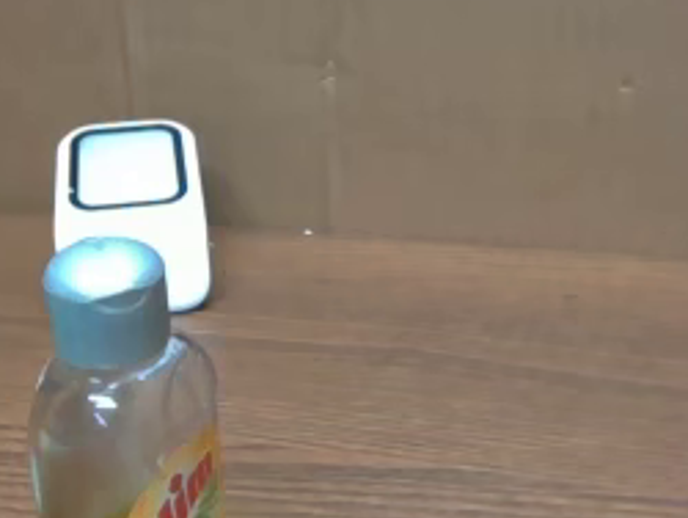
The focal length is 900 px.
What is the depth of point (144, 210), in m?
0.54
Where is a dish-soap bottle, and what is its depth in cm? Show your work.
Location: (127, 456)
Edges: (38, 511), (222, 493)
Span in the image = √((222 − 38)² + (511 − 493)²) = 185 px
Real span ≈ 5.1 cm
Distance = focal length × real span ÷ span in the image = 900 × 5.1 ÷ 185 = 24.8 cm
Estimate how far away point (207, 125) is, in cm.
64.8
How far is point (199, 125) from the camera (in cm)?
65.1
